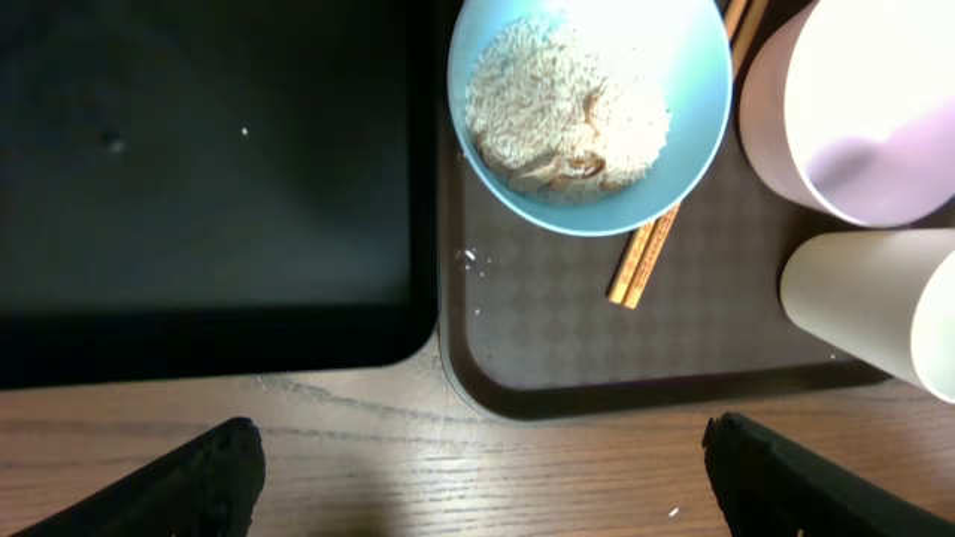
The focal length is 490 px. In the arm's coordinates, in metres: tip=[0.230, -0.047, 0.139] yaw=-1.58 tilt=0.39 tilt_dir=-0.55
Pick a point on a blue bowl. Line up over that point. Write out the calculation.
Blue bowl: at (672, 29)
Going straight down, the gripper lands at: (422, 312)
Gap right in the picture: about 0.106 m
Gap up in the picture: about 0.123 m
Picture right, in the arm's axes = (cos(yaw), sin(yaw)) = (cos(-1.58), sin(-1.58)) = (-0.009, -1.000)
Picture up, in the arm's axes = (-sin(yaw), cos(yaw)) = (1.000, -0.009)
Move = gap right * picture right + gap up * picture up = 0.106 * (-0.009, -1.000) + 0.123 * (1.000, -0.009) = (0.122, -0.107) m
New position = tip + move = (0.230, -0.047) + (0.122, -0.107) = (0.352, -0.154) m
Distance to move = sqrt(0.122^2 + (-0.107)^2) = 0.162 m
Already lined up (within 0.02 m)? 0.162 >= 0.02, so no
